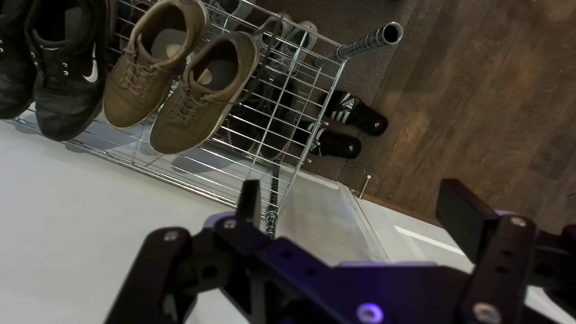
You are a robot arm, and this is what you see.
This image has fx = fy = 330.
distance camera to the surface at (287, 159) - 130.1 cm
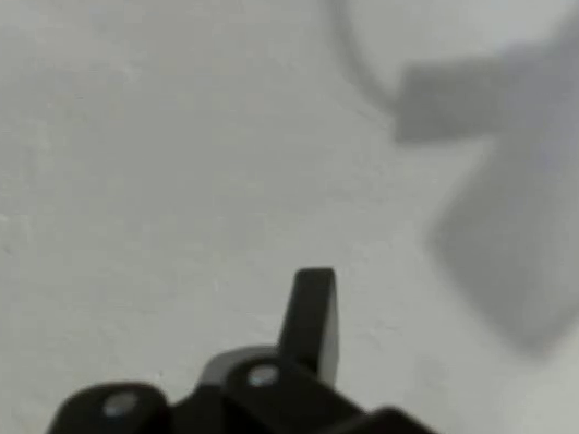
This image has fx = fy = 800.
distance camera to the surface at (294, 321) - 13.2 cm
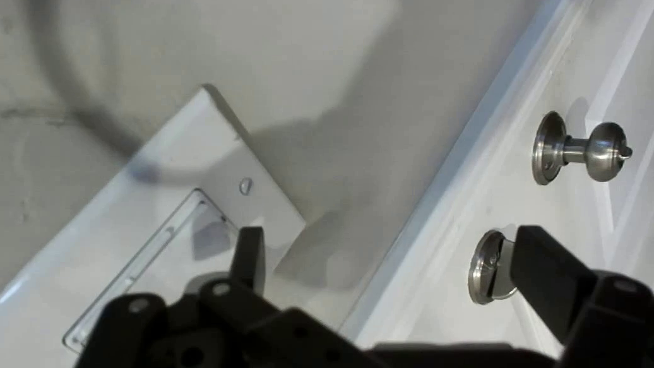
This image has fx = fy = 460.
distance camera to the surface at (311, 288) - 22.6 cm
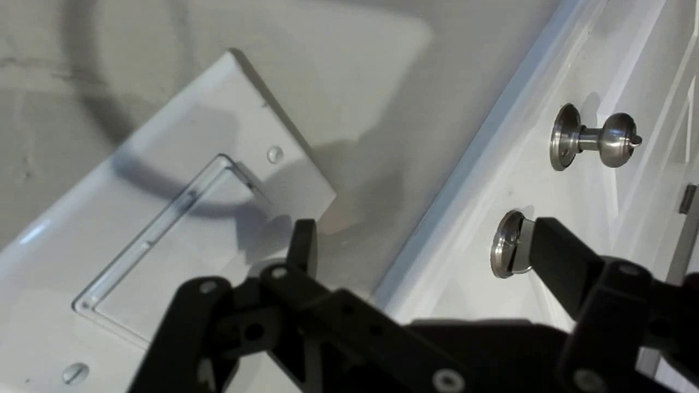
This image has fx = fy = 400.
distance camera to the surface at (318, 57) - 17.3 cm
